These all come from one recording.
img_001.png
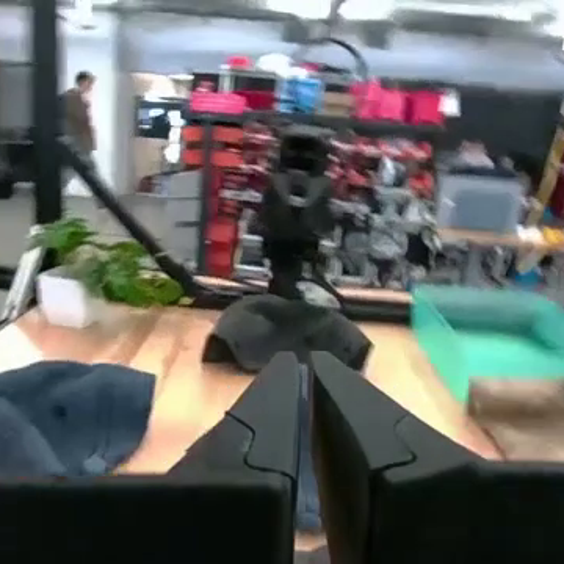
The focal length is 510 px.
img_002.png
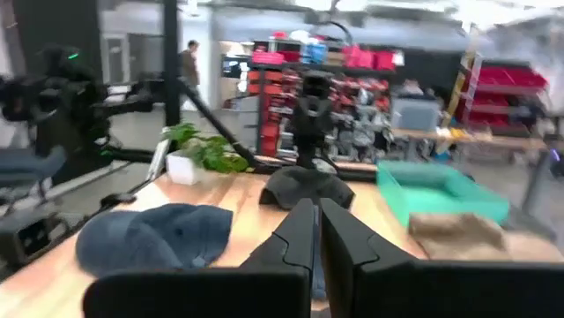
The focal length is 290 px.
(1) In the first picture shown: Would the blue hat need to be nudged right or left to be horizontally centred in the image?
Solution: right
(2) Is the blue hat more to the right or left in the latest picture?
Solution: left
